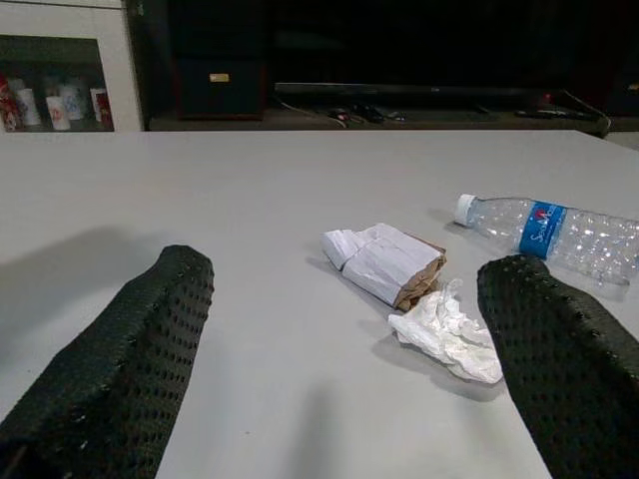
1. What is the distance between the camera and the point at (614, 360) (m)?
0.061
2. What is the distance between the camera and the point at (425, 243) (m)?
0.286
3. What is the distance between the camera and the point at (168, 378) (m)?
0.073
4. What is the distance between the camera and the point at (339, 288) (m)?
0.300
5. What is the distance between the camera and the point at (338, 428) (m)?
0.198
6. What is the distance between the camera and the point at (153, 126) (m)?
1.037
